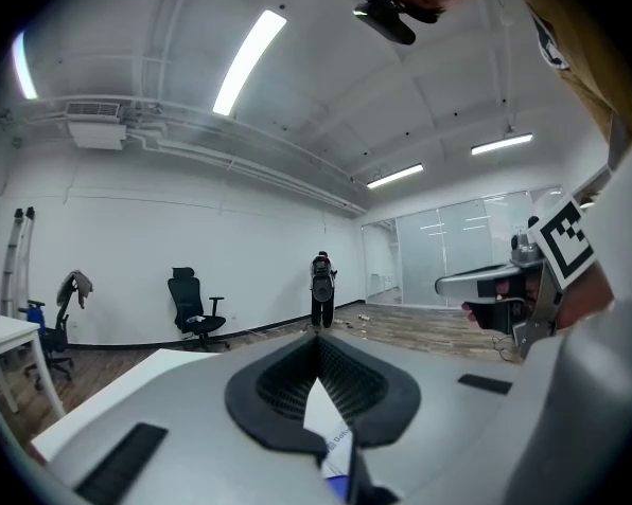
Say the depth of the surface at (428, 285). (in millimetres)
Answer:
3422 millimetres
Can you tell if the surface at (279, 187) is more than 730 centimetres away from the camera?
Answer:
no
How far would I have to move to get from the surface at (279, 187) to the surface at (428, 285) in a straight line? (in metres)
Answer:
4.175 metres
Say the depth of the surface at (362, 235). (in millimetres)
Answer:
4935 millimetres
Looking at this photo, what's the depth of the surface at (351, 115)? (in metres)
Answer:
2.423 metres
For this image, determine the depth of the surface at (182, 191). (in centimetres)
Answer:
194.7 centimetres
